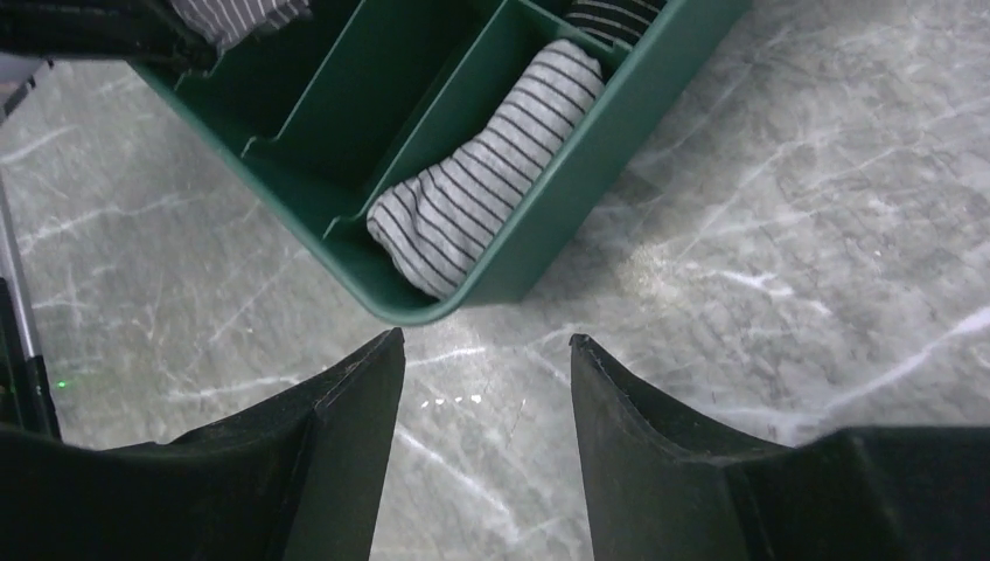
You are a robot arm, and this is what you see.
1. With respect to the gripper, is the green tray at 339,104 located on the left or on the right?
(a) right (b) left
(b)
2. How much more must the gripper move forward for its fingers to be level with the green tray at 339,104?
(a) 4.8 centimeters (b) 7.9 centimeters (c) 13.2 centimeters
(c)
